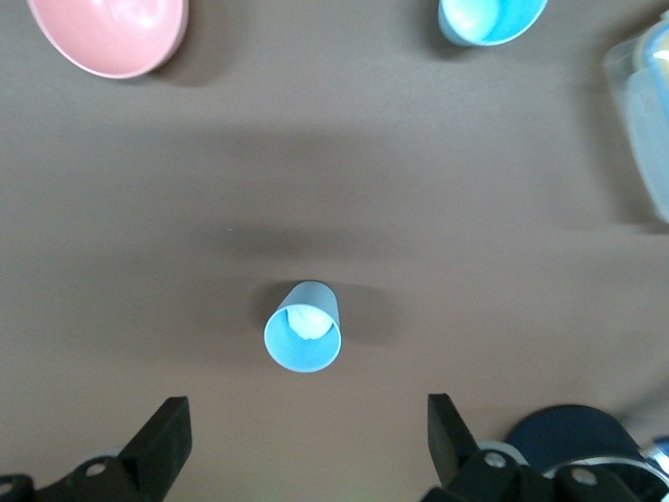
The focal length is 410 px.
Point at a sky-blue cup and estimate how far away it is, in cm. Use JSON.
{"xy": [303, 335], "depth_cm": 45.4}
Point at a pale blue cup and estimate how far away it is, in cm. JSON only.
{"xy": [484, 23], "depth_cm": 35.5}
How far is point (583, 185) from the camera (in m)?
0.401
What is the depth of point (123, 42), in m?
0.378
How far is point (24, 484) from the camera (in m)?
0.098
